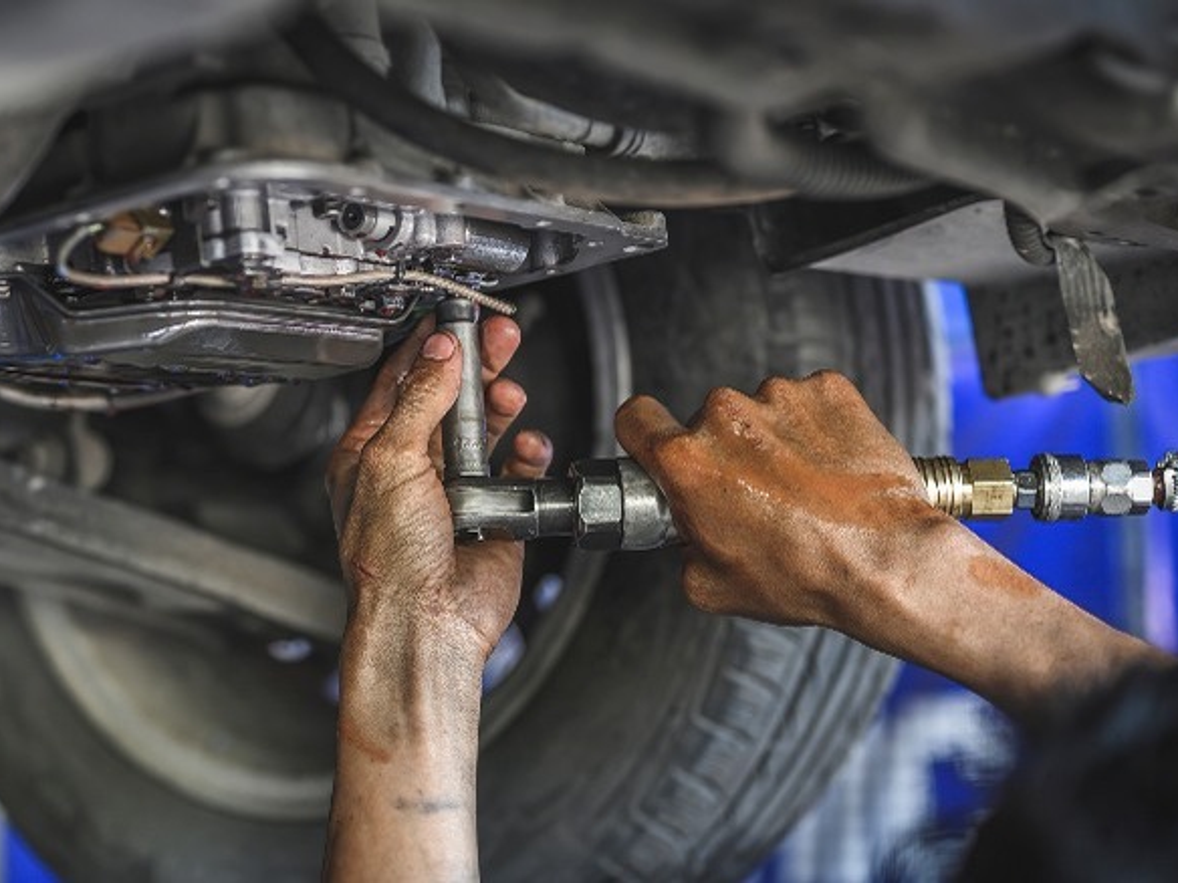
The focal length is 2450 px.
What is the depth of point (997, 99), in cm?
88.1
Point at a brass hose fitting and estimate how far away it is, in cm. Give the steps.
Position in the image: (969, 486)
Edges: (916, 470), (1013, 496)
Apparent span = √((1013 − 916)² + (496 − 470)²) = 100 px
Actual span ≈ 4.8 cm
Depth = focal length × actual span ÷ apparent span = 2450 × 4.8 ÷ 100 = 117.6 cm
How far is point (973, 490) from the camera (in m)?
1.173
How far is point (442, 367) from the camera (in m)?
1.214
